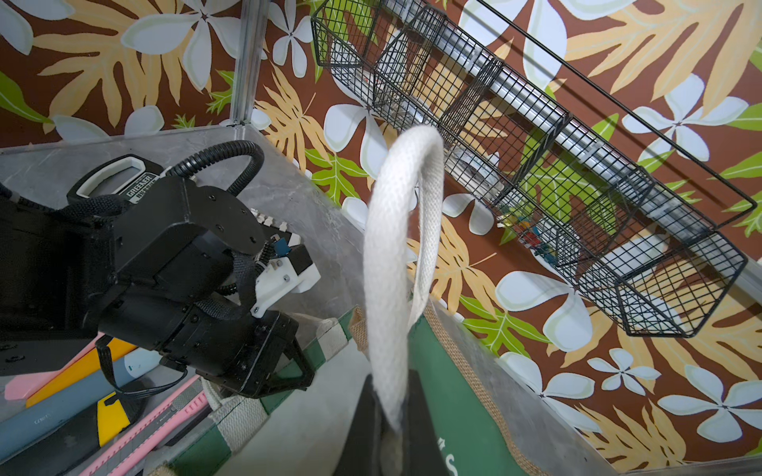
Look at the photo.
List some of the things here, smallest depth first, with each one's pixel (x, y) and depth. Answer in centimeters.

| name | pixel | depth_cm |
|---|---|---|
| pink utility knife | [129, 449] | 26.6 |
| black wire basket | [655, 263] | 38.8 |

